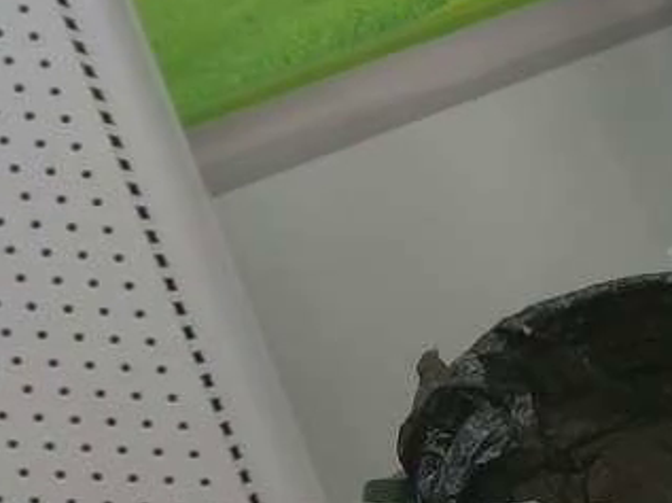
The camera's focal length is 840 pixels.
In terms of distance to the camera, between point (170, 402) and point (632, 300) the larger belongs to point (170, 402).
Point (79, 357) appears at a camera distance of 443 millimetres.
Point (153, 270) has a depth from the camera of 450 millimetres.
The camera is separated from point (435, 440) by 217 millimetres.
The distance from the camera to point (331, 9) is 1013 millimetres.
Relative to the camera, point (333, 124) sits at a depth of 999 millimetres.
